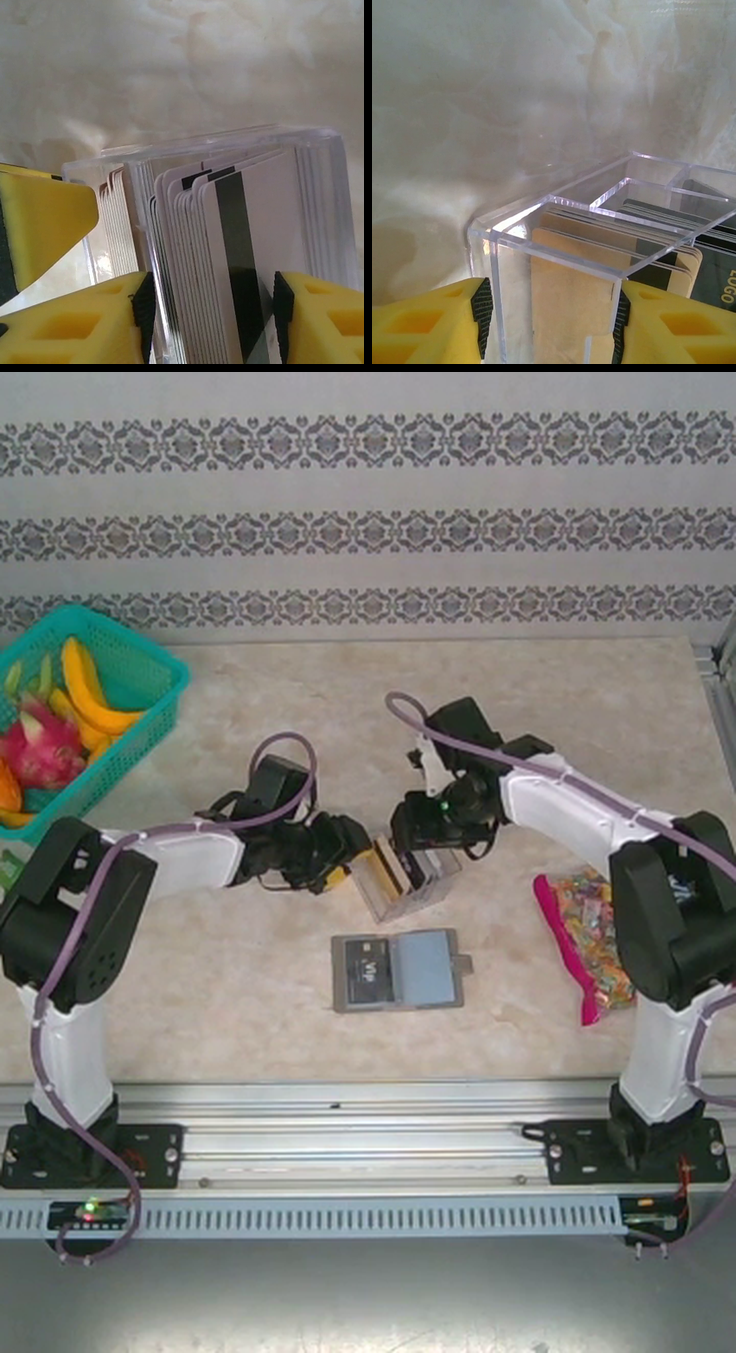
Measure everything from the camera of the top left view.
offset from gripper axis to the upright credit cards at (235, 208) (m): 0.01 right, 0.02 up
